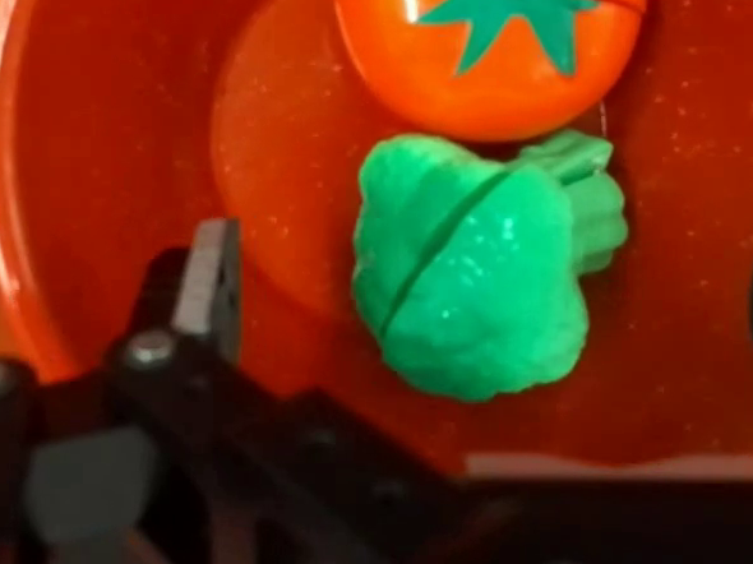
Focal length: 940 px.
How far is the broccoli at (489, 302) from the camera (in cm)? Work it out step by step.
Physical size ≈ 4.3 cm
Edges: (486, 160), (492, 398)
Size in pixels = sqrt((492 - 486)^2 + (398 - 160)^2) = 238 px
Distance = focal length * physical size / size in pixels = 940 * 4.3 / 238 = 17.0 cm
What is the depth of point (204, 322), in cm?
12.4
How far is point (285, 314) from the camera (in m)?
0.204
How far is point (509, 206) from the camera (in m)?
0.156
